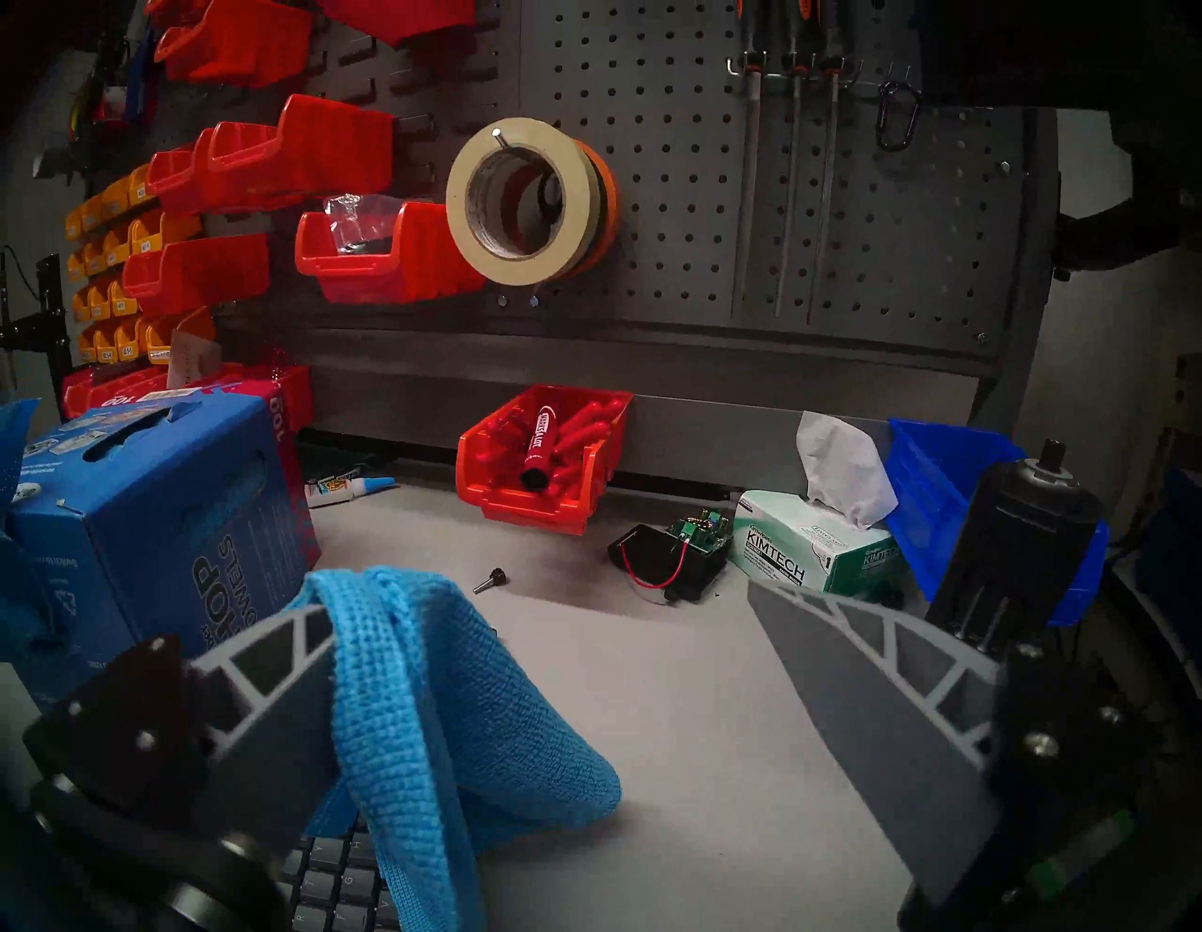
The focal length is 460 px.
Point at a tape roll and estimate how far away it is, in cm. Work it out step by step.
Location: (503, 163)
Opposite edges: (466, 259), (580, 145)
Size in the image = sqrt((580 - 466)**2 + (259 - 145)**2) = 161 px
Real size ~ 11.7 cm
Depth = focal length * real size / size in the image = 460 * 11.7 / 161 = 33.4 cm
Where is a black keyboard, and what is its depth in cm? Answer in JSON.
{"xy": [315, 875], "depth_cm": 16.7}
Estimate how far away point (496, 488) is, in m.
0.338
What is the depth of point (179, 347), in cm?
47.9
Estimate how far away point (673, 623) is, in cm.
37.8
